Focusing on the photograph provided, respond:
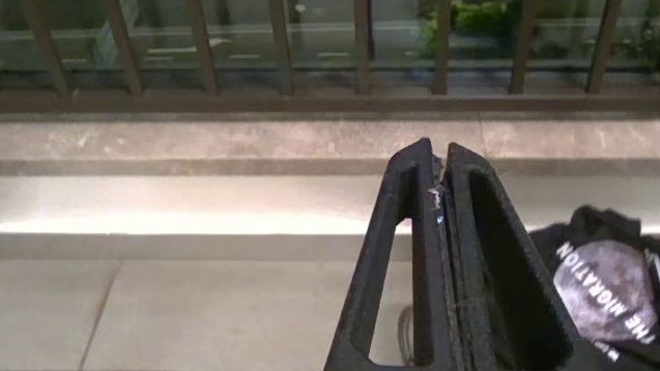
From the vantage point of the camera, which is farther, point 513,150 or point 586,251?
point 513,150

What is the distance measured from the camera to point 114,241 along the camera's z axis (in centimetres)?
127.4

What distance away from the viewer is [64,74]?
44.54 inches

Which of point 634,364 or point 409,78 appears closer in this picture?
point 634,364

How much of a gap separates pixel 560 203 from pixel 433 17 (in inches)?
15.45

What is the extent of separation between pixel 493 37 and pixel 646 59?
0.868 feet

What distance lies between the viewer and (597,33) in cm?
103.7

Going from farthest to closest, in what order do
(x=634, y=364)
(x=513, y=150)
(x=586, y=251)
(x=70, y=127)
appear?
(x=70, y=127) → (x=513, y=150) → (x=586, y=251) → (x=634, y=364)

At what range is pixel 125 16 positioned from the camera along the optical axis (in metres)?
1.069

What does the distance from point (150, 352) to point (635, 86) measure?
92.0 cm

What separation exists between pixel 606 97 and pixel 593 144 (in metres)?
0.079

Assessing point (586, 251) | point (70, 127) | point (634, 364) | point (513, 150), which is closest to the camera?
point (634, 364)

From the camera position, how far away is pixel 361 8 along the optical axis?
1008 mm

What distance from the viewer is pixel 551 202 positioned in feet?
3.766

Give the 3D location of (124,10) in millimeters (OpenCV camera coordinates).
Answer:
(-312, -268, 1064)

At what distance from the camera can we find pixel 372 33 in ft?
3.487

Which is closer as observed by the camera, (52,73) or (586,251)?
(586,251)

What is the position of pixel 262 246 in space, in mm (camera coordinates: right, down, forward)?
(-121, 110, 1252)

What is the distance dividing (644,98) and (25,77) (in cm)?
101.9

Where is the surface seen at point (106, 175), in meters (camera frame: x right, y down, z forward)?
(-0.364, -0.017, 1.140)

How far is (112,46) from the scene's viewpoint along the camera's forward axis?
111.6 cm

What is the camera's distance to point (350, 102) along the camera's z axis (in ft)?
3.617

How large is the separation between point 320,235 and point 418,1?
1.464 ft
